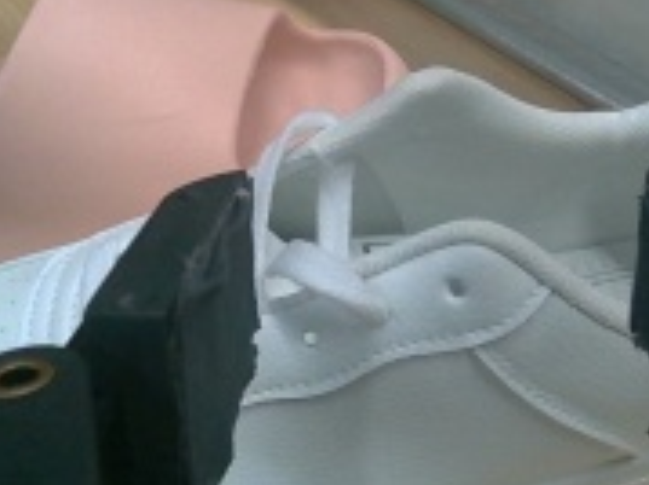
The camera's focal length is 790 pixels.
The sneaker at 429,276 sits 154 millimeters from the camera.
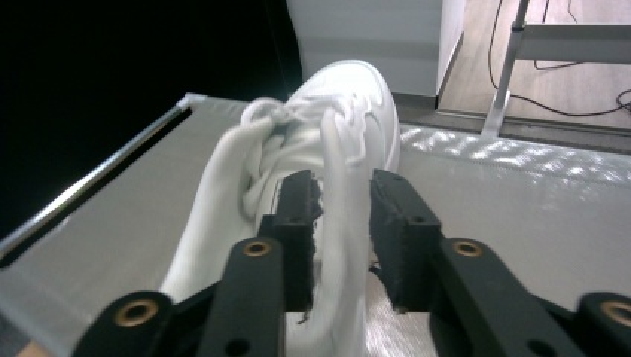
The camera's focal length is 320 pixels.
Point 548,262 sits 181 millimeters from the camera.
